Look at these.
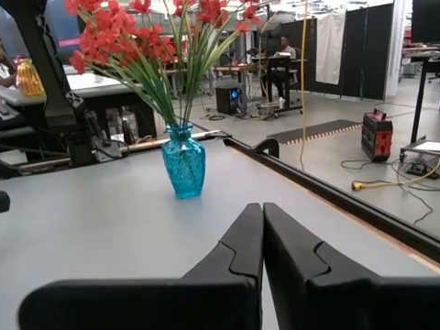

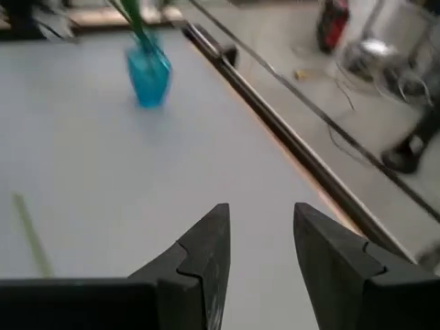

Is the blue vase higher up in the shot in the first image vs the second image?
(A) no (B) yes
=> (A)
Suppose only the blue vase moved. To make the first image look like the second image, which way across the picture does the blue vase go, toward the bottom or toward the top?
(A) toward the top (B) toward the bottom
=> (A)
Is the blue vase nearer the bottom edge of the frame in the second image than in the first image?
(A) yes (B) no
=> (B)
